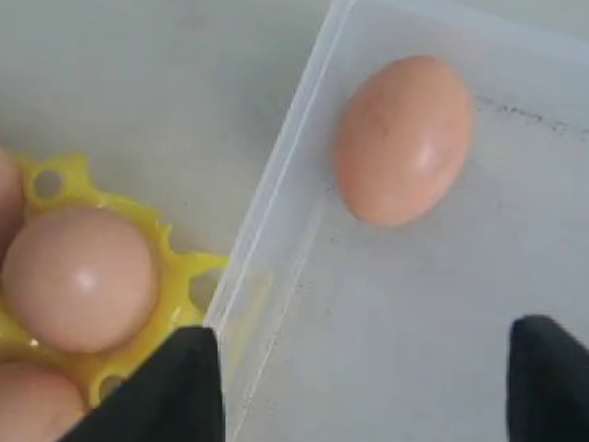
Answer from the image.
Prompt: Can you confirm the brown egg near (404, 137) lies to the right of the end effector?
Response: Yes

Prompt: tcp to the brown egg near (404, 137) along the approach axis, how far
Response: Around 12.5 centimeters forward.

